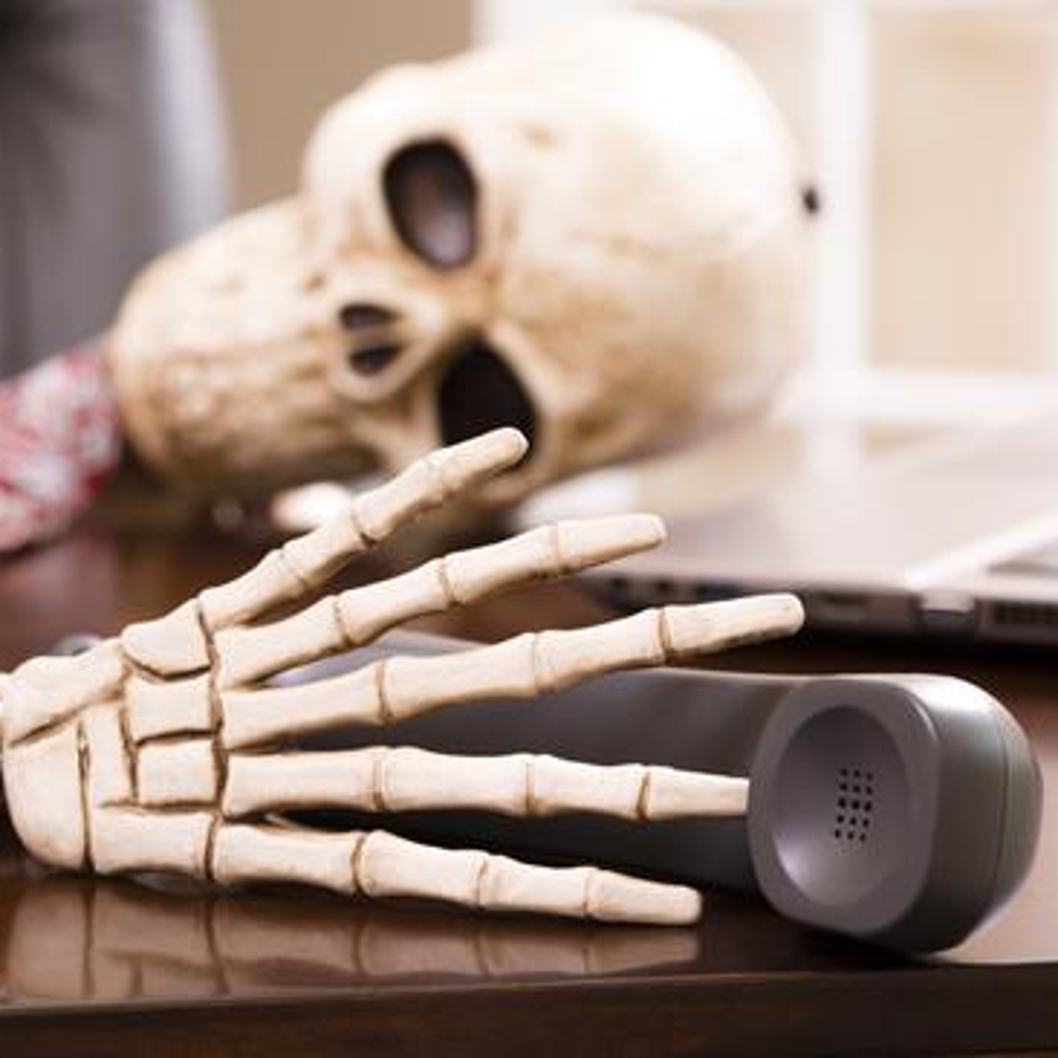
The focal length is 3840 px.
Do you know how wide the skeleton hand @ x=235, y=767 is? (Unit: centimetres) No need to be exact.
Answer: 7 cm
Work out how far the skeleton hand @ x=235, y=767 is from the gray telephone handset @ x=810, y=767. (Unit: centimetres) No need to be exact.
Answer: 12 cm
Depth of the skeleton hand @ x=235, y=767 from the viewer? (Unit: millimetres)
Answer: 764 mm
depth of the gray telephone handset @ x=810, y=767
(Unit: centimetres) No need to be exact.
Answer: 71 cm
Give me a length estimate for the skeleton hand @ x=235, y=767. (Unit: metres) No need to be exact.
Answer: 0.16 m
